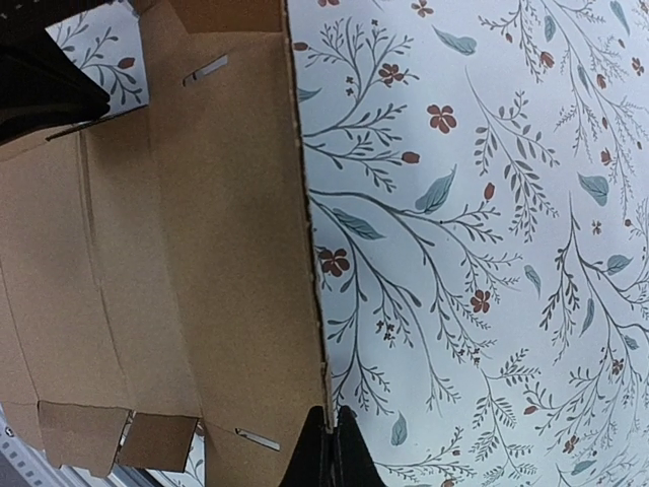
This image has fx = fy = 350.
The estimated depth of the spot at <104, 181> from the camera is 6.1 in.
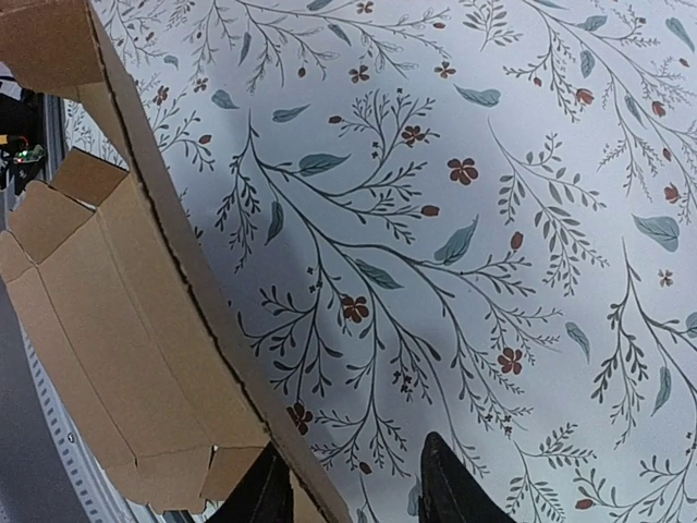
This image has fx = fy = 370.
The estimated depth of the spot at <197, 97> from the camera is 10.1 in.
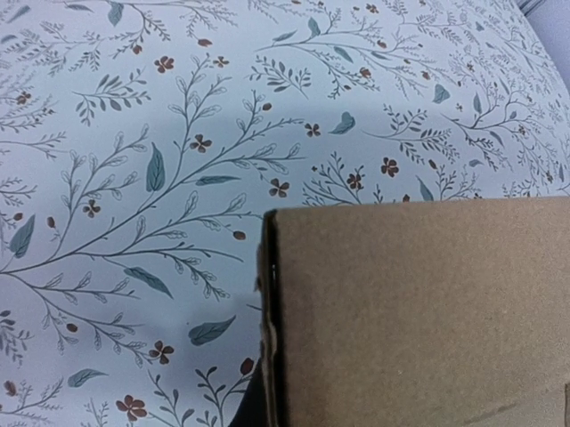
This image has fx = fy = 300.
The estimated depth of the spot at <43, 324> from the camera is 5.8 in.
